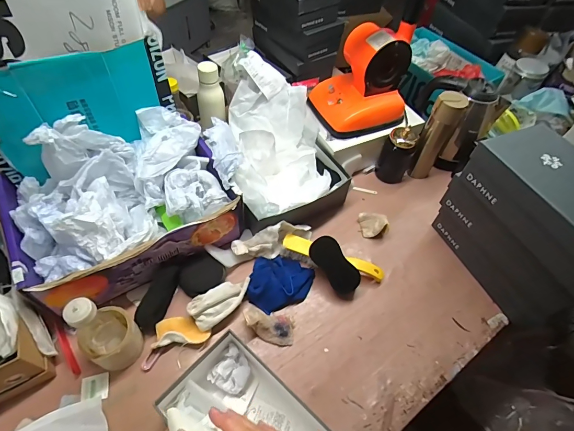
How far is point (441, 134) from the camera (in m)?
0.842
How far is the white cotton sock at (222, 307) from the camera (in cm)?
66.5
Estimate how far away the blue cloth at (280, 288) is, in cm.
71.7
